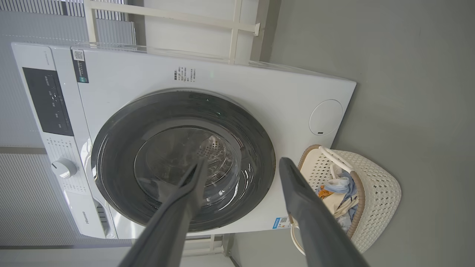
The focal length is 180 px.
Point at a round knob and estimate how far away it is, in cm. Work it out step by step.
Pixel: (64, 168)
Endpoints: (58, 158), (69, 177)
Size in pixels = sqrt((69 - 58)^2 + (177 - 158)^2) = 22 px
Physical size ≈ 5.3 cm
Distance from the camera = focal length * physical size / size in pixels = 180 * 5.3 / 22 = 43.4 cm
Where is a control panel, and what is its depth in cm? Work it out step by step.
Pixel: (46, 99)
Endpoints: (39, 68), (59, 134)
Size in pixels = sqrt((59 - 39)^2 + (134 - 68)^2) = 69 px
Physical size ≈ 14.8 cm
Distance from the camera = focal length * physical size / size in pixels = 180 * 14.8 / 69 = 38.6 cm
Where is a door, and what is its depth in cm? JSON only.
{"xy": [182, 159], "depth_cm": 53.2}
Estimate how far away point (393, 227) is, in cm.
38.5
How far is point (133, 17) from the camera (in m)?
1.009
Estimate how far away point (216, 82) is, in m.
0.410
